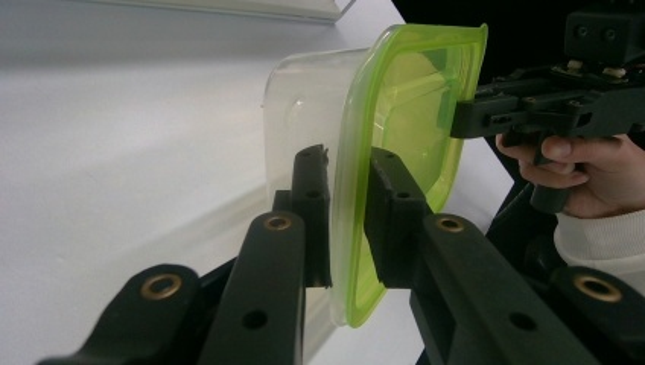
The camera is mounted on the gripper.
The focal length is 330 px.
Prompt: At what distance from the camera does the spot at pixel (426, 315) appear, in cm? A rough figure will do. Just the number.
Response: 7

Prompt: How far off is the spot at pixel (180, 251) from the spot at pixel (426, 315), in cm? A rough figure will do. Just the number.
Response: 13

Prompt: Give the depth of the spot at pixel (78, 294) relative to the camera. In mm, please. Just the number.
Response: 129

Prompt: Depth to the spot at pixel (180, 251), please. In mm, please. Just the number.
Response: 162

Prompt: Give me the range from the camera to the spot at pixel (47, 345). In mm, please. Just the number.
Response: 118

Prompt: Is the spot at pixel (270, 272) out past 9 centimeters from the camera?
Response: No.

